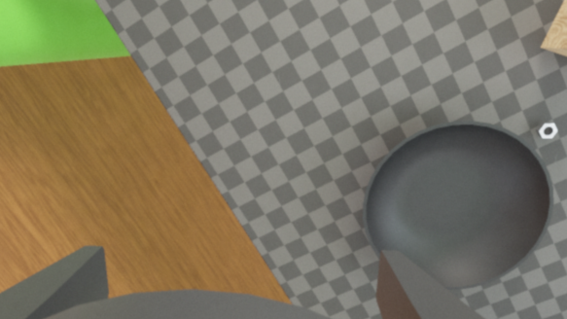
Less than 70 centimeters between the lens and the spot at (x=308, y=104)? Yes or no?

yes

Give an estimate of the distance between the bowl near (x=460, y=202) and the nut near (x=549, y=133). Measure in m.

0.095

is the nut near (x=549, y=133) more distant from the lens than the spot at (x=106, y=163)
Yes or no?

no

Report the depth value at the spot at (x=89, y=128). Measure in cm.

76.2

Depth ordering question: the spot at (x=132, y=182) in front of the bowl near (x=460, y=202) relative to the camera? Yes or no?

no

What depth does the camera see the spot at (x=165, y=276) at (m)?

0.757

